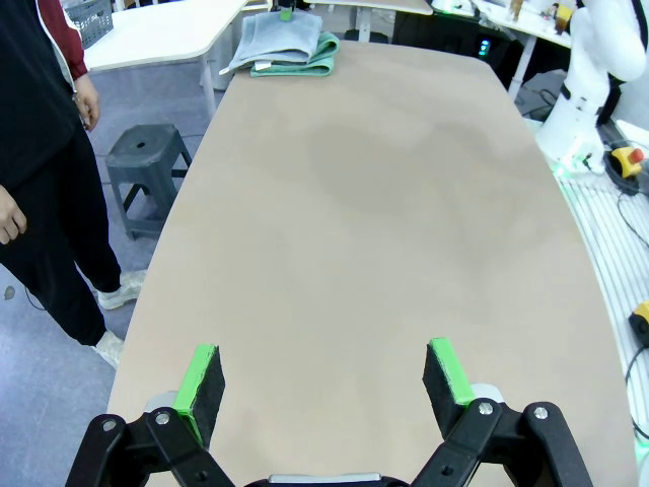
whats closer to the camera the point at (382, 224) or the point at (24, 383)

the point at (382, 224)

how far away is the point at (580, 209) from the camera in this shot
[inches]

27.6 inches

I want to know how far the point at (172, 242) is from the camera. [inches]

17.0 inches

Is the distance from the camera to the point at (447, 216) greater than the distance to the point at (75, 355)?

no

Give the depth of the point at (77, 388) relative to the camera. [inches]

43.7 inches

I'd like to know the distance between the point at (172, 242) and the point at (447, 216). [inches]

14.1 inches

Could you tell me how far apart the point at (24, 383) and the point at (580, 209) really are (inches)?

77.3 inches

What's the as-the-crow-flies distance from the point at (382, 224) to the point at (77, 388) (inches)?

51.9 inches

